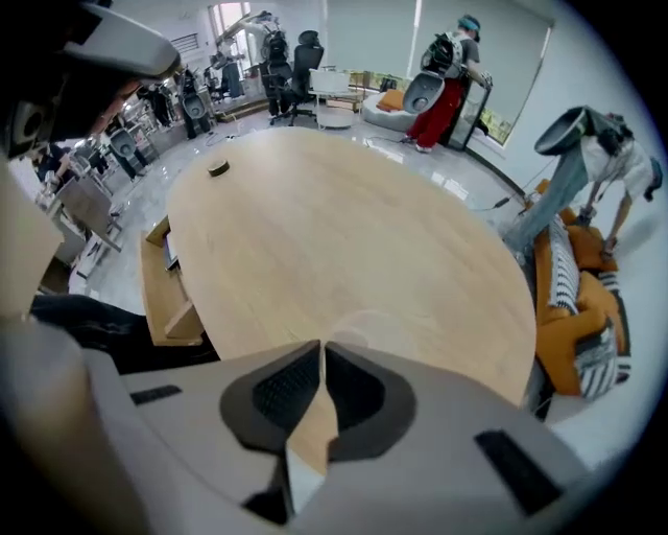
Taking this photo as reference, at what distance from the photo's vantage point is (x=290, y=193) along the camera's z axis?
266mm

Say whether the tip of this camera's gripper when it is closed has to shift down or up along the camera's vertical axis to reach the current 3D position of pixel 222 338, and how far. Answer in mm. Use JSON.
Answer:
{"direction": "down", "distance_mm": 34}

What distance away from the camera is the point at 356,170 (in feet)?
0.985

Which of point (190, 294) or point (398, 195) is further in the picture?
point (398, 195)

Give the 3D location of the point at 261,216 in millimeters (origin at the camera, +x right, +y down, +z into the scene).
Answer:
(-104, -81, 242)

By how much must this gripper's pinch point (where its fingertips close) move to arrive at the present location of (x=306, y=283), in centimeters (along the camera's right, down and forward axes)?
(-1.6, -3.1, 8.6)

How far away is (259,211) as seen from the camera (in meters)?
0.248

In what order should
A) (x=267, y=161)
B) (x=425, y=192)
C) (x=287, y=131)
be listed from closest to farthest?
1. (x=425, y=192)
2. (x=267, y=161)
3. (x=287, y=131)

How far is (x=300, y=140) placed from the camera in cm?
38.0

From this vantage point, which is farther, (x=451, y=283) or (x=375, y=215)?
(x=375, y=215)

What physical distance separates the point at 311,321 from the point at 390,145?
6.363 ft

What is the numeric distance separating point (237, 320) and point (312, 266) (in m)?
0.115

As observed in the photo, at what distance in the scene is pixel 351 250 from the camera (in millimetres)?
213

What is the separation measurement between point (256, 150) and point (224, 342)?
461 mm

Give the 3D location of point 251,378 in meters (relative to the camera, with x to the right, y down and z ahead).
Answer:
(-0.035, 0.053, 0.060)

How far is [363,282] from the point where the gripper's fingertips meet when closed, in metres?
0.107

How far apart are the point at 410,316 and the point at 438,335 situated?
0.046 meters

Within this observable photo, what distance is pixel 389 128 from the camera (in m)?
1.644

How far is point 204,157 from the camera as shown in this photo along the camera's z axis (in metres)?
0.375

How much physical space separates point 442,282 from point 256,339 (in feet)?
0.824

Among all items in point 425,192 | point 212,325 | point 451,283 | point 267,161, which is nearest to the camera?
point 212,325

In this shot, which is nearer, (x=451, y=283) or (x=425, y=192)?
(x=451, y=283)

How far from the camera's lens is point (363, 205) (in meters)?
0.252

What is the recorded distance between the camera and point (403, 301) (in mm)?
181

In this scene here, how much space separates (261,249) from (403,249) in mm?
204

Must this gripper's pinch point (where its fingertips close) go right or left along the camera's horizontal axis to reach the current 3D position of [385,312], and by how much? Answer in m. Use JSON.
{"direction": "right", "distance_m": 0.079}

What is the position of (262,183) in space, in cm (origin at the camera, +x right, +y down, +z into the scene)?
(-12.6, -16.6, 28.4)
